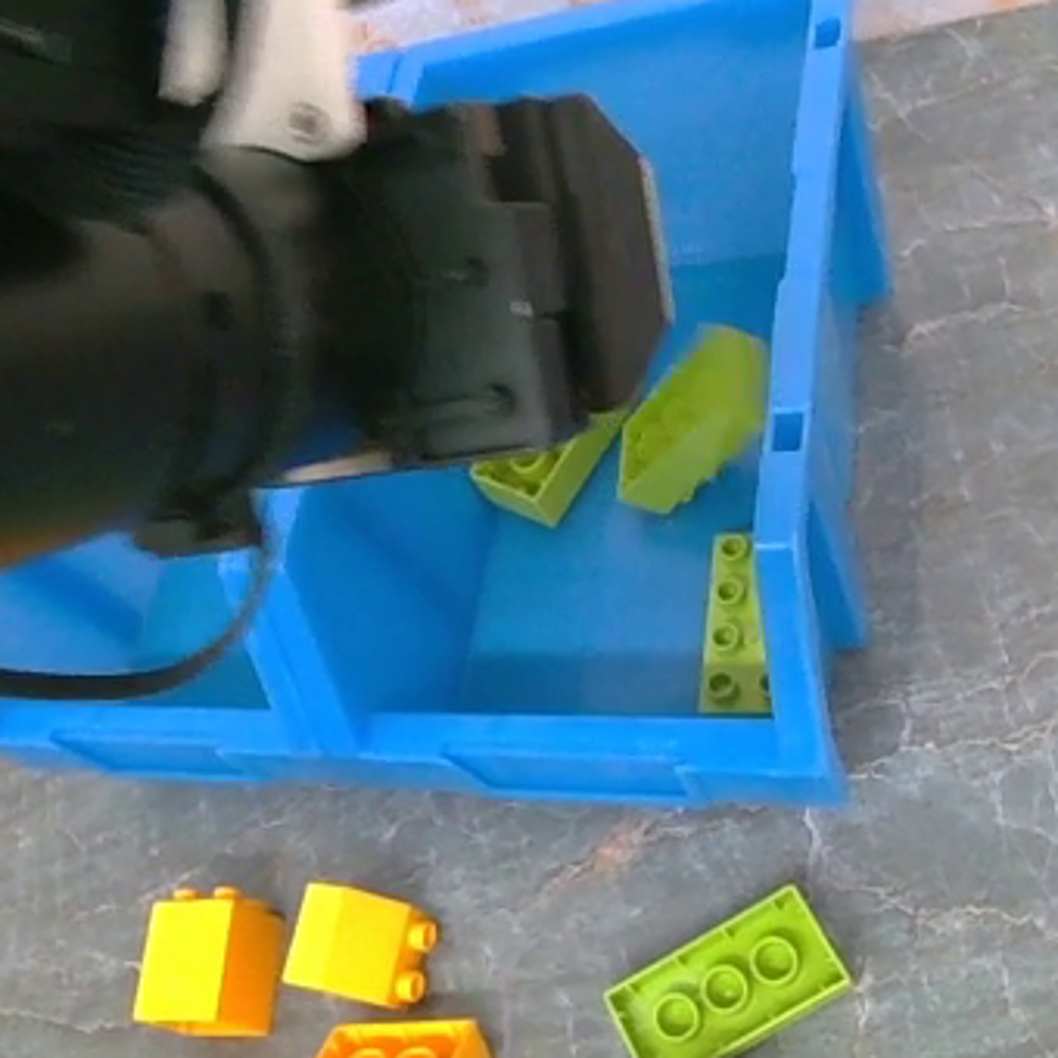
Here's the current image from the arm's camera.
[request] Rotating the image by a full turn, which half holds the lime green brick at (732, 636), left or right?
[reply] right
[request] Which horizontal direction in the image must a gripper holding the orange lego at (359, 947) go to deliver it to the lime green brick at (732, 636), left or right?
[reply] right
